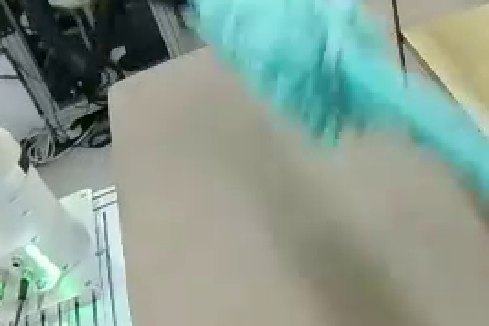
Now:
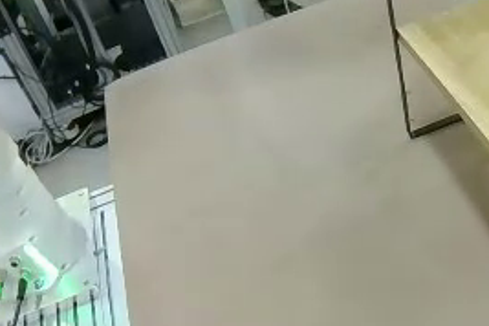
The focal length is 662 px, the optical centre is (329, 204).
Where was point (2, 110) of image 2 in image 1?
[4, 110]
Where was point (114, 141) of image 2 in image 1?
[117, 142]
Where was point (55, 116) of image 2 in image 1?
[58, 115]
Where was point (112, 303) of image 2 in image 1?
[114, 303]
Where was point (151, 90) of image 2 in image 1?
[154, 91]
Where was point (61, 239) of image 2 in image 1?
[63, 239]
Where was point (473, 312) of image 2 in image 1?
[476, 317]
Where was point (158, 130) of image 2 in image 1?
[161, 132]
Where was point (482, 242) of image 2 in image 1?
[485, 247]
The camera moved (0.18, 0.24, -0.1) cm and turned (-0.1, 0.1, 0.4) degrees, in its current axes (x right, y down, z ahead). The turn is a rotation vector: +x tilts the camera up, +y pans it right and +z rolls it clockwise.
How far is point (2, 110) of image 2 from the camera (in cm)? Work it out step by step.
Same point in image 1: (4, 110)
Lens distortion: too large to triangulate
Depth by eye ≈ 242.9 cm
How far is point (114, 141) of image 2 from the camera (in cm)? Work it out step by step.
Same point in image 1: (117, 142)
Lens distortion: too large to triangulate
Depth by eye ≈ 96.3 cm
